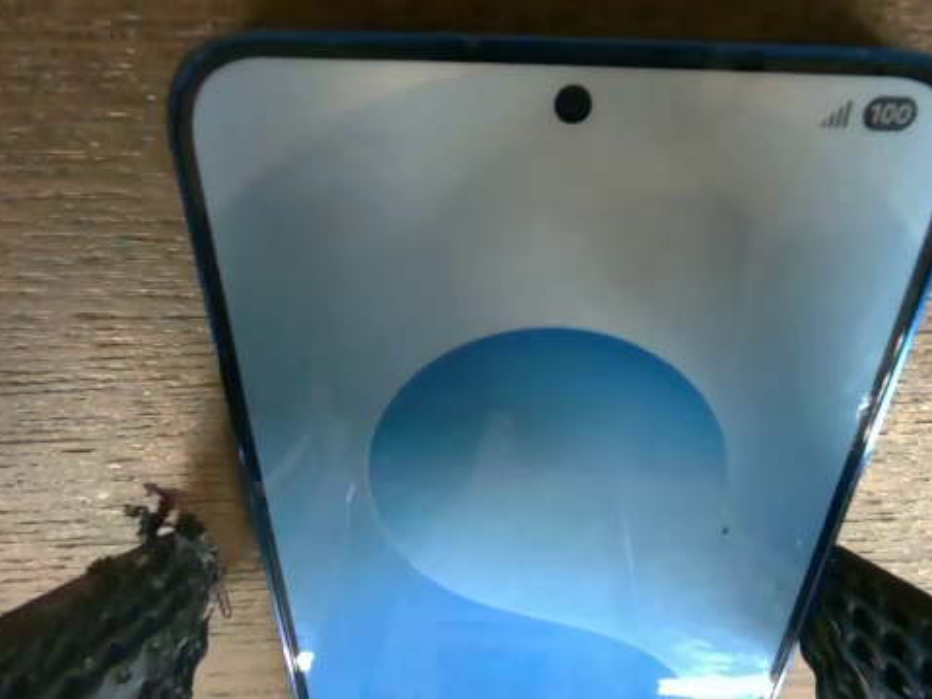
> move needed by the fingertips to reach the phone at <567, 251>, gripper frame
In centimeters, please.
Right 0.6 centimeters, then up 5.3 centimeters, then back 1.0 centimeters
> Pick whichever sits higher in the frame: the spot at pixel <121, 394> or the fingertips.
The spot at pixel <121, 394>
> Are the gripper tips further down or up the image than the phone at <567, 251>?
Down
